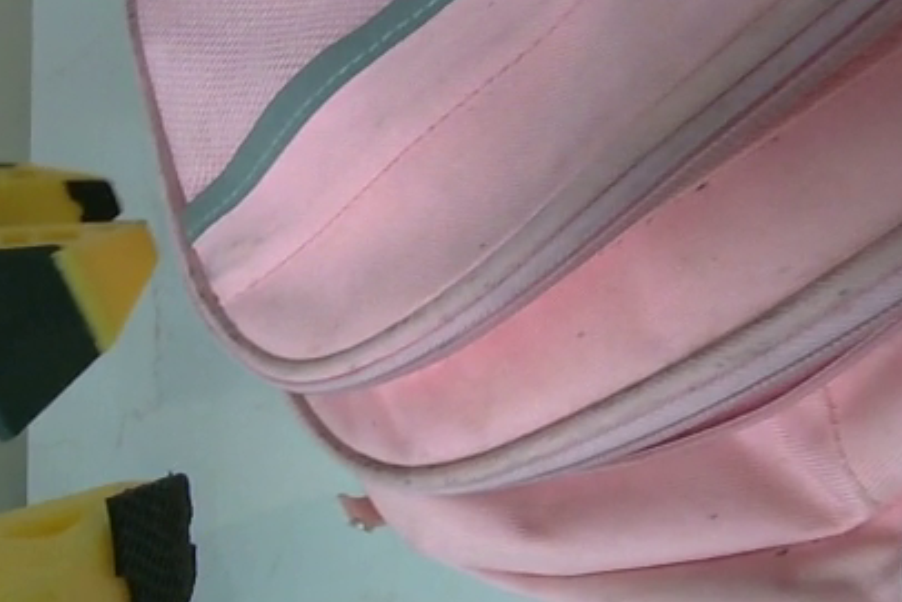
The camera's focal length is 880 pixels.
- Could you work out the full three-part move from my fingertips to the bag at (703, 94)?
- 2 cm right, 3 cm up, 7 cm forward
